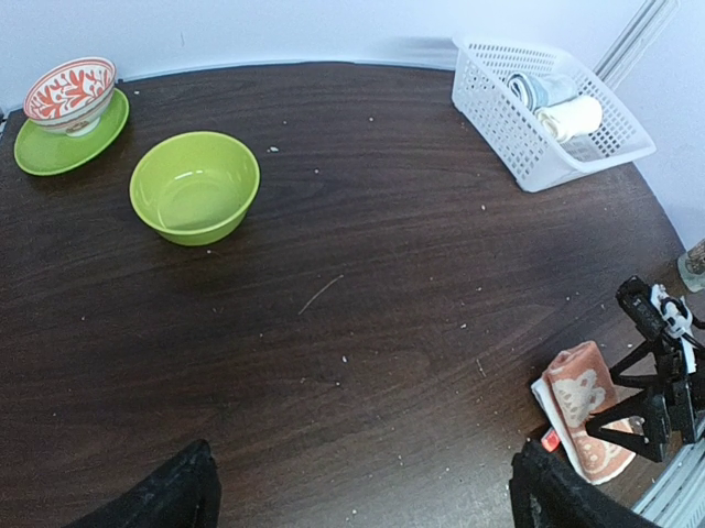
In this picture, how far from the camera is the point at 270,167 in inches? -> About 14.6 inches
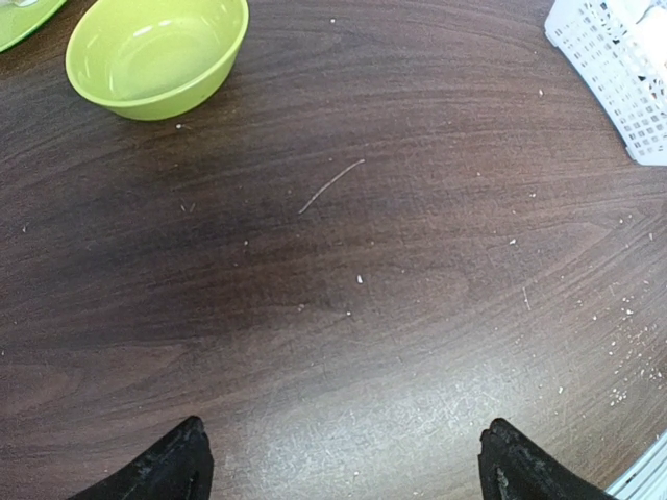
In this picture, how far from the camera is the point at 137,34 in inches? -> About 7.1 inches
